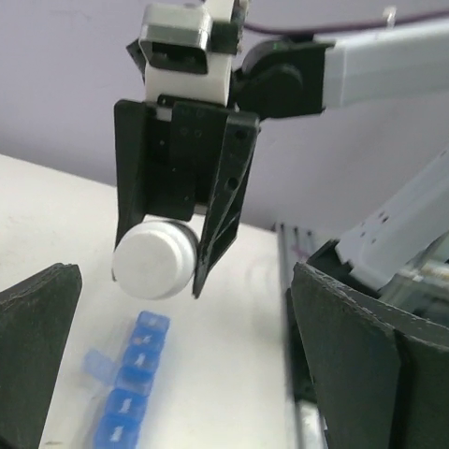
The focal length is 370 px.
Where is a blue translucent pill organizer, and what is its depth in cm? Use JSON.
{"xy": [119, 429], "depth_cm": 34.3}
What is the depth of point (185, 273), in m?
0.218
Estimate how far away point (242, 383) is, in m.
0.439
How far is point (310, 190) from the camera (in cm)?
74.0
